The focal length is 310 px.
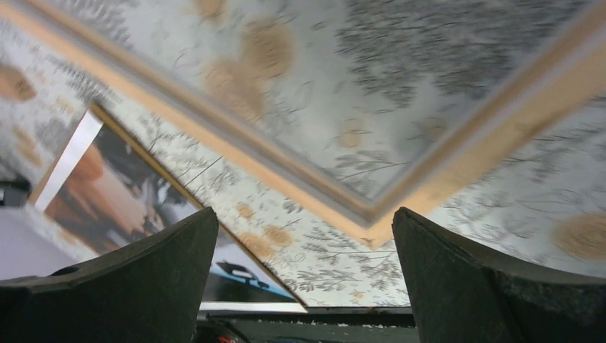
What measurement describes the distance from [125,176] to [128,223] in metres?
0.117

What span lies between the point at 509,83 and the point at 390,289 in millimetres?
201

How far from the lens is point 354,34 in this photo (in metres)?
0.142

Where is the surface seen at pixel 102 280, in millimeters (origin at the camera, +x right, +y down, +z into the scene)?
(-44, 23, 66)

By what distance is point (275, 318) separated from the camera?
43.4 centimetres

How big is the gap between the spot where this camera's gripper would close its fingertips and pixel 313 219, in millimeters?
100

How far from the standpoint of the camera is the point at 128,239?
0.451 m

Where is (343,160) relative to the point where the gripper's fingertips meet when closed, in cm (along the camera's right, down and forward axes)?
(2.4, -2.7, 4.5)

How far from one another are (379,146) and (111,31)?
0.606ft

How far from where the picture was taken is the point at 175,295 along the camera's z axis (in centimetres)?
10.1

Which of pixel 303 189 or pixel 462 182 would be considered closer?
pixel 462 182

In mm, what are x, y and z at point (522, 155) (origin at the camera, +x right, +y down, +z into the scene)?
(105, -10, 149)

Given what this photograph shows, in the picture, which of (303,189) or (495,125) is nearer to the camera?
(495,125)

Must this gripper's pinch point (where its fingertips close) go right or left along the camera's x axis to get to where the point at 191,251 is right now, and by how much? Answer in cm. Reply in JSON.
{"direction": "left", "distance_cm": 4.2}

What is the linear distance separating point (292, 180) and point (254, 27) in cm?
9.1

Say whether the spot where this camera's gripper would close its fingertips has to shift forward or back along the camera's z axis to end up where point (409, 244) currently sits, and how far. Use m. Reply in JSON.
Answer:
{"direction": "back", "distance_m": 0.026}

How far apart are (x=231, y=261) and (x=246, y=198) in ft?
0.395

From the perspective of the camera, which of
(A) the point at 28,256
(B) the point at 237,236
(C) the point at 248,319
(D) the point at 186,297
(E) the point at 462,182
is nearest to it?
(D) the point at 186,297

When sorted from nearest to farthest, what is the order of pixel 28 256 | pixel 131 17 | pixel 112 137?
pixel 131 17 → pixel 112 137 → pixel 28 256

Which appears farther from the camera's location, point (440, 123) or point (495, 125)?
point (440, 123)

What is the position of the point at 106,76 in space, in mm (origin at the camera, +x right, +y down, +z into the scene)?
(-128, -64, 197)

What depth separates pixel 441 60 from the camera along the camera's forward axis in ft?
0.442

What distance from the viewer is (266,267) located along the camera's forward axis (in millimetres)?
339

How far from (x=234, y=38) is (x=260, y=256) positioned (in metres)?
0.228

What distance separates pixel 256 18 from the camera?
0.505 feet

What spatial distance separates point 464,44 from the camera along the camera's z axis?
12.7 centimetres

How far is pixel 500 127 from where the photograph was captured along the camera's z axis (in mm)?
124
